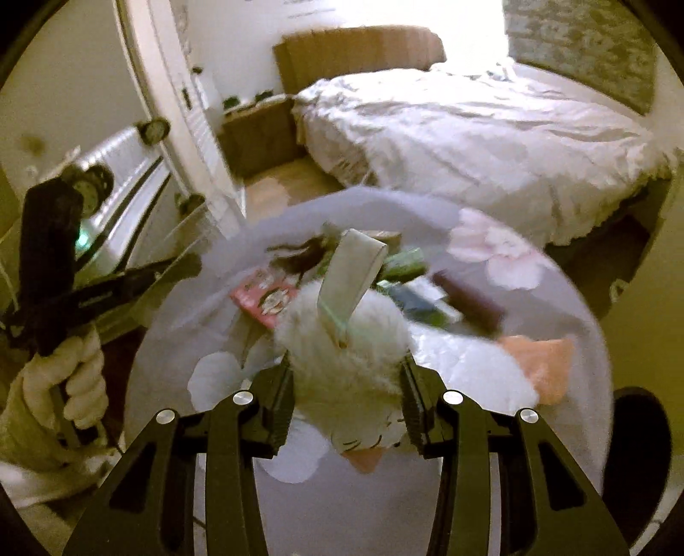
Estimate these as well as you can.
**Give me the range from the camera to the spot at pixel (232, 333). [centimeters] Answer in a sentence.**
In this image, the depth of the spot at pixel (232, 333) is roughly 28.0 cm.

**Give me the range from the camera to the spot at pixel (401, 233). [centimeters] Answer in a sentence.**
In this image, the depth of the spot at pixel (401, 233) is roughly 32.6 cm.

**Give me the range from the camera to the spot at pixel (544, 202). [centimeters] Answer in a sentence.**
In this image, the depth of the spot at pixel (544, 202) is roughly 46.4 cm.

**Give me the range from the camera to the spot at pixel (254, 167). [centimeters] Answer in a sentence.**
In this image, the depth of the spot at pixel (254, 167) is roughly 180.1 cm.

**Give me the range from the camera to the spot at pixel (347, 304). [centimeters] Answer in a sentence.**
In this image, the depth of the spot at pixel (347, 304) is roughly 9.9 cm.

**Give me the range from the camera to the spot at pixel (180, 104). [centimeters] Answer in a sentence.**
In this image, the depth of the spot at pixel (180, 104) is roughly 73.0 cm.

